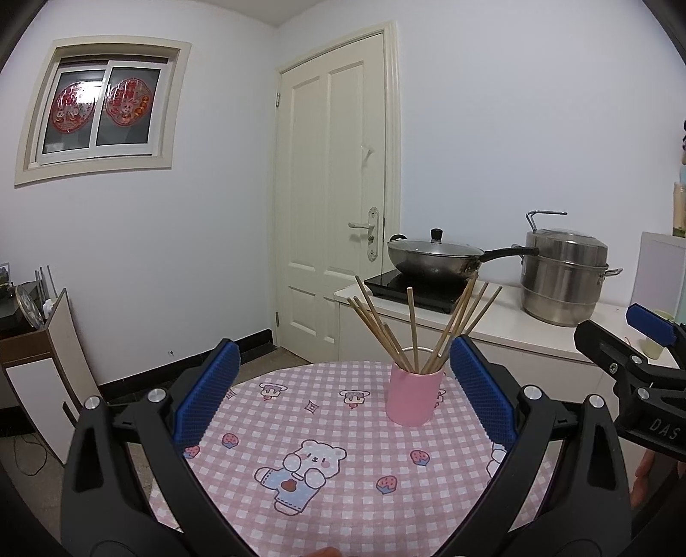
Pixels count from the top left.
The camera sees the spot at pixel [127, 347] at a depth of one thousand ninety-four millimetres.
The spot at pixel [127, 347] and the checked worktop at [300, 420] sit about one thousand four hundred fourteen millimetres from each other.
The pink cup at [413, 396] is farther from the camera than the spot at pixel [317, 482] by ninety-three millimetres.
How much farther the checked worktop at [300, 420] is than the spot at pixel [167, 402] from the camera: three hundred nine millimetres.
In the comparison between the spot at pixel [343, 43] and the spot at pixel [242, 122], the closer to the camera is the spot at pixel [343, 43].
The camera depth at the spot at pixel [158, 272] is one thousand two hundred forty millimetres.
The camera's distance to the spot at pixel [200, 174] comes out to one thousand three hundred fifty-five millimetres.
